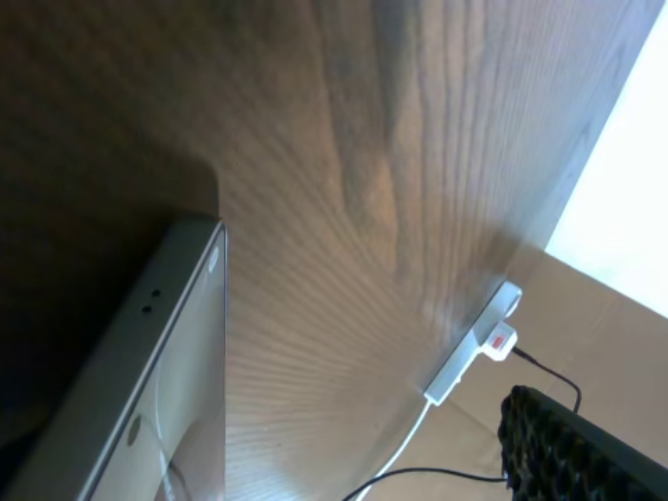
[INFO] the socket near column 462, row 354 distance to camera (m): 0.647
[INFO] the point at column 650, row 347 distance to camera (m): 0.951
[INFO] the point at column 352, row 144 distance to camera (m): 0.113
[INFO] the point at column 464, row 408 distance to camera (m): 1.027
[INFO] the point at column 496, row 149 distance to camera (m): 0.221
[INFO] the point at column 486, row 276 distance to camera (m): 0.466
